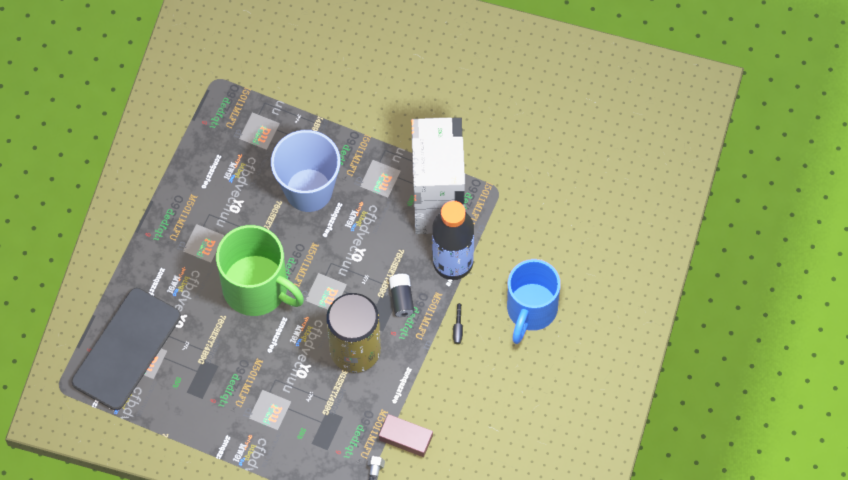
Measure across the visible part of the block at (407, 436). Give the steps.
Physical size: about 6.1 cm
Edge pixels: (383, 427), (428, 444)
Size in pixels = sqrt((428 - 383)^2 + (444 - 427)^2) = 48 px
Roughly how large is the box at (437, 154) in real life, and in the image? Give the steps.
Physical size: about 12.2 cm
Edge pixels: (436, 118), (440, 211)
Size in pixels = sqrt((440 - 436)^2 + (211 - 118)^2) = 93 px
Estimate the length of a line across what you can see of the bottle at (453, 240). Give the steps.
Physical size: about 5.1 cm
Edge pixels: (433, 240), (473, 240)
Size in pixels = 473 - 433 = 40 px
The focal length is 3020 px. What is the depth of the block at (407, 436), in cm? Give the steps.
Distance = focal length * physical size / size in pixels = 3020 * 6.1 / 48 = 383.8 cm
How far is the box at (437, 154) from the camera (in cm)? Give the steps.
Distance = focal length * physical size / size in pixels = 3020 * 12.2 / 93 = 396.2 cm
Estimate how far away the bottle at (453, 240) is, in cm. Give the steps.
Distance = focal length * physical size / size in pixels = 3020 * 5.1 / 40 = 385.0 cm
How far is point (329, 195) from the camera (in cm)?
395.1
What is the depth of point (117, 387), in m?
3.877
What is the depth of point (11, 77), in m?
4.862
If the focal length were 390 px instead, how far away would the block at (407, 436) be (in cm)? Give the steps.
Distance = focal length * physical size / size in pixels = 390 * 6.1 / 48 = 49.6 cm
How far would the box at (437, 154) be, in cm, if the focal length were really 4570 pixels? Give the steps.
Distance = focal length * physical size / size in pixels = 4570 * 12.2 / 93 = 599.5 cm
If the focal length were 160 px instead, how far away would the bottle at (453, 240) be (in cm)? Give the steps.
Distance = focal length * physical size / size in pixels = 160 * 5.1 / 40 = 20.4 cm
